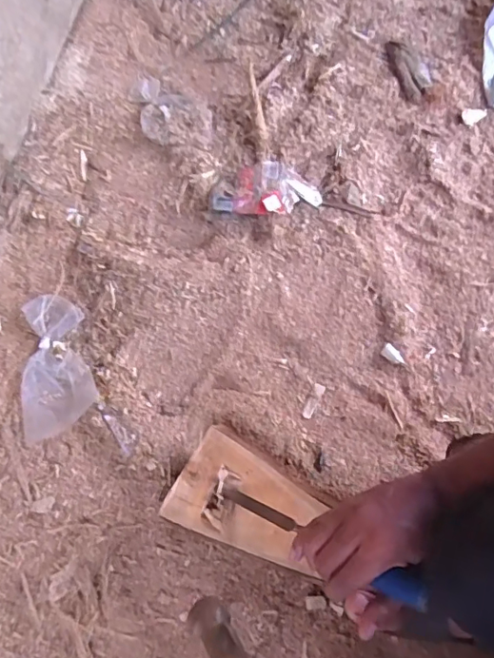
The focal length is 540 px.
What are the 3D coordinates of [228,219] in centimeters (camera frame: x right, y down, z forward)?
(-2.3, -14.1, 71.1)

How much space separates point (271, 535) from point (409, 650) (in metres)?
0.169

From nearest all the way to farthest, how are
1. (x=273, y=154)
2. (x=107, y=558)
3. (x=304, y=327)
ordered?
(x=107, y=558) < (x=304, y=327) < (x=273, y=154)

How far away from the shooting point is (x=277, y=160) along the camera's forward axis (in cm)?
71.8

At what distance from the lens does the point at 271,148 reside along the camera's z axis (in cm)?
73.0

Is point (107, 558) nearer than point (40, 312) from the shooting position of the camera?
Yes

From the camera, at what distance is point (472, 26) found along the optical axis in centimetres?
80.7

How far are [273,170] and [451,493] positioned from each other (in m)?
0.460

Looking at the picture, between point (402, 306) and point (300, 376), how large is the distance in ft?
0.475

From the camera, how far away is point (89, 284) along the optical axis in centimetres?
68.9

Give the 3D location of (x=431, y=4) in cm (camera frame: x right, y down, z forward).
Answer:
(28.1, -49.1, 84.4)

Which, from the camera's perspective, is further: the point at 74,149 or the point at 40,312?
the point at 74,149

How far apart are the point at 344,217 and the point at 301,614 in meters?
0.461

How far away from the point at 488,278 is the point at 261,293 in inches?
10.69

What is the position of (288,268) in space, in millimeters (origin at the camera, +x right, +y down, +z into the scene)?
(52, -74, 673)

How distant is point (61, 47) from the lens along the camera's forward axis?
0.840 meters

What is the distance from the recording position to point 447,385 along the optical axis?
1.956 feet

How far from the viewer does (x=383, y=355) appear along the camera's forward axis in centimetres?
61.1

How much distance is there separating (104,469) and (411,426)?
1.122 ft

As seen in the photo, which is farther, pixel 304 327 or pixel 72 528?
pixel 304 327

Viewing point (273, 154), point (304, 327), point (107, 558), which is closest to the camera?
point (107, 558)

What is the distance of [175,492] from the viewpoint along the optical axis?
52.5 cm

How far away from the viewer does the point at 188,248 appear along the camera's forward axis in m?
0.717
